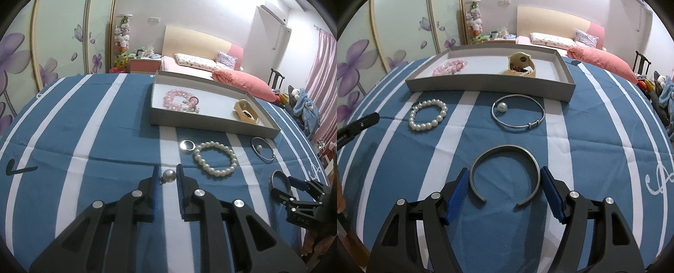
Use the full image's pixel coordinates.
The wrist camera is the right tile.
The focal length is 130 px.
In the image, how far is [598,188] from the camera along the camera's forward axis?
0.11m

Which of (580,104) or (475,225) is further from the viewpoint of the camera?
(580,104)

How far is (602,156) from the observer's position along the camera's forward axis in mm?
129

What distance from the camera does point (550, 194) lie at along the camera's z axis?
87 mm

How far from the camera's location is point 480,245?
0.269ft

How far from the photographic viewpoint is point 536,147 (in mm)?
141

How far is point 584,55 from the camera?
768 mm

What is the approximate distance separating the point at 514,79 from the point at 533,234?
7.37 inches

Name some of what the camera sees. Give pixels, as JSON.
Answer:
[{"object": "open grey cuff bangle", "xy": [505, 168]}]

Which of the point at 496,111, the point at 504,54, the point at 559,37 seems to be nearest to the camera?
the point at 496,111

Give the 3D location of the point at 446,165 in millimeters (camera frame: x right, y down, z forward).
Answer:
(-64, 31, 128)

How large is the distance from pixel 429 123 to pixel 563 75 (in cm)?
24.6

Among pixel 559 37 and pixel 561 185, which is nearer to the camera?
pixel 561 185

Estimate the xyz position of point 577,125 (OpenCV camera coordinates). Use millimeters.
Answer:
(99, -15, 159)

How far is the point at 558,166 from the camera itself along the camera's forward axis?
12.6 centimetres

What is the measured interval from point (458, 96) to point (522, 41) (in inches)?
69.10

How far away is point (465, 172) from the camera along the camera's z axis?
111mm

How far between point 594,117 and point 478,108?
179mm
